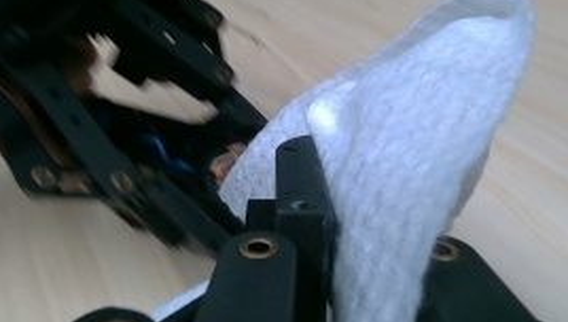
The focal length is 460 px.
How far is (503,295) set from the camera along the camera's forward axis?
0.061 meters

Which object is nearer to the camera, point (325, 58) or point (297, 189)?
point (297, 189)

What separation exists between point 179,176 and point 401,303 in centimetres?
11.5

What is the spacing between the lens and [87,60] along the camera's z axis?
189mm

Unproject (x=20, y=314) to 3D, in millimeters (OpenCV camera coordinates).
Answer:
(-122, 71, 212)

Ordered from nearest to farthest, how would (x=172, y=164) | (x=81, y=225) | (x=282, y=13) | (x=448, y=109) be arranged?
1. (x=448, y=109)
2. (x=172, y=164)
3. (x=81, y=225)
4. (x=282, y=13)

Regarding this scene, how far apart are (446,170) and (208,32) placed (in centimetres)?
12.2

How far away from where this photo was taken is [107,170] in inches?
5.55

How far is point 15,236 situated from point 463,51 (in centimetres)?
25.2

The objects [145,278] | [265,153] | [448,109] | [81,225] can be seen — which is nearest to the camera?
[448,109]

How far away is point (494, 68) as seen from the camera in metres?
0.077

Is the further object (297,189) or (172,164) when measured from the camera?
(172,164)

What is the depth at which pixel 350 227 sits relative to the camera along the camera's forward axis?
0.079 meters

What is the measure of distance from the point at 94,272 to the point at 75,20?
0.126m

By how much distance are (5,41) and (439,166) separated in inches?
4.81

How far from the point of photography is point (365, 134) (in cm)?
8.6

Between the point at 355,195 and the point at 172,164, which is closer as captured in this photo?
the point at 355,195

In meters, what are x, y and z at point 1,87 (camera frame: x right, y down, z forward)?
(-0.089, -0.023, 0.141)

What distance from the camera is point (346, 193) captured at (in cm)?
8.3

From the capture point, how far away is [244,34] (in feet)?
1.124

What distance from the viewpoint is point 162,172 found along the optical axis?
0.151 metres

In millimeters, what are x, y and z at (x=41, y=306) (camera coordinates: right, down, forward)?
(-112, 67, 212)

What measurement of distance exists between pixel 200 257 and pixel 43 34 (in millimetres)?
117
